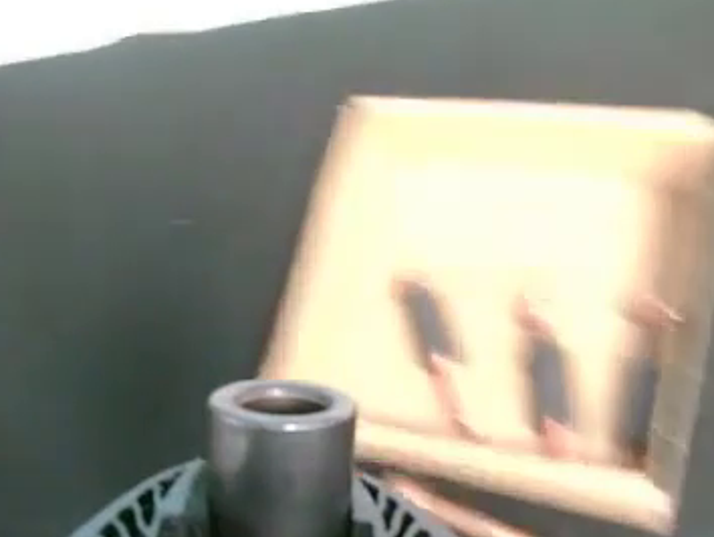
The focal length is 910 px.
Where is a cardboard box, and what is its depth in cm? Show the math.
Pixel: (577, 206)
Endpoints: (461, 481), (534, 104)
Size in pixels = √((534 - 461)² + (481 - 104)²) = 384 px
Physical size ≈ 15.8 cm
Depth = focal length · physical size / size in pixels = 910 · 15.8 / 384 = 37.4 cm
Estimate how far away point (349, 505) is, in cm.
12.9
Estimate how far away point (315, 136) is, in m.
0.47
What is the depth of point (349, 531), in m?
0.13
